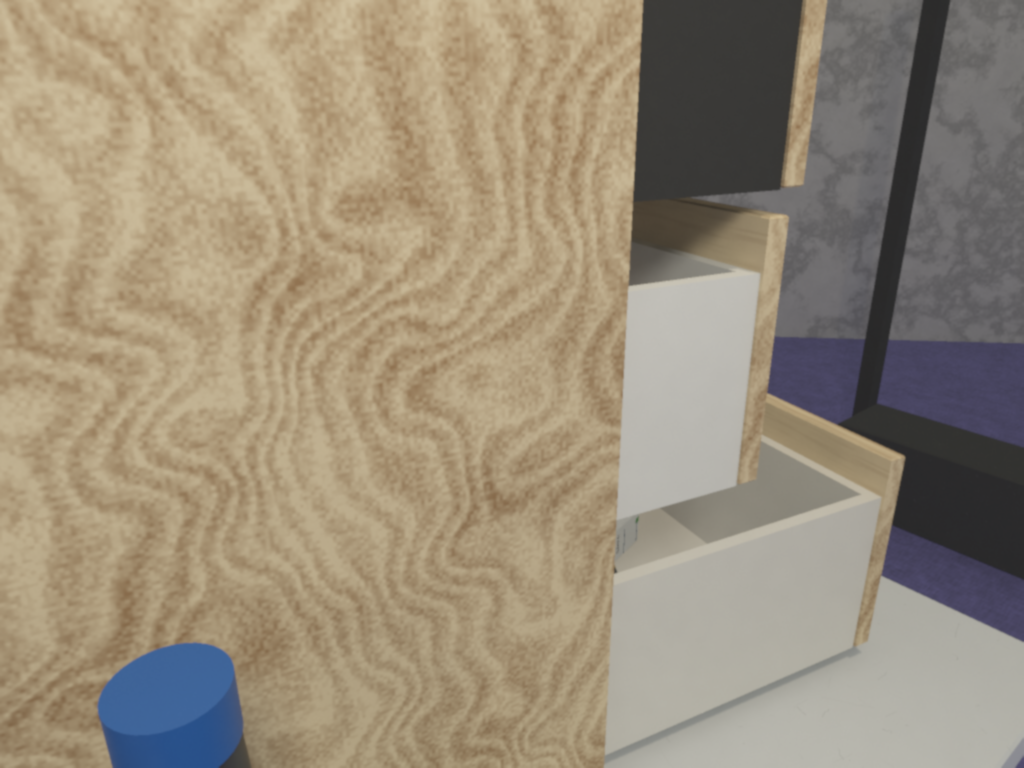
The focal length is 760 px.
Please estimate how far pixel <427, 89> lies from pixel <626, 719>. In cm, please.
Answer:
approx. 35.1 cm
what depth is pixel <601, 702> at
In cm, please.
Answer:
approx. 38.9 cm
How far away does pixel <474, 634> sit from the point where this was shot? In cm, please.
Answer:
approx. 33.5 cm
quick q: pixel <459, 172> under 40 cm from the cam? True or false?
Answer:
true
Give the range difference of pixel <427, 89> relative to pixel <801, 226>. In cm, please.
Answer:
approx. -279.5 cm
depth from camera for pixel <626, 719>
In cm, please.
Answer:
approx. 42.9 cm
